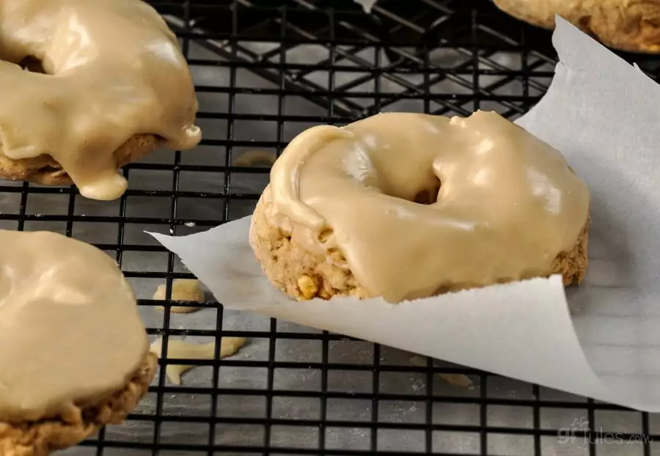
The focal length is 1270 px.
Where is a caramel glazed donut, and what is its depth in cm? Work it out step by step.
Pixel: (419, 210)
Opposite edges: (252, 216), (587, 201)
Size in pixels = √((587 - 252)² + (216 - 201)²) = 335 px
True size ≈ 8.3 cm
Distance from the camera = focal length · true size / size in pixels = 1270 · 8.3 / 335 = 31.5 cm
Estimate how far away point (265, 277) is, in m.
0.331
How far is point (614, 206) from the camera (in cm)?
34.3
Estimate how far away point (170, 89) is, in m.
0.355
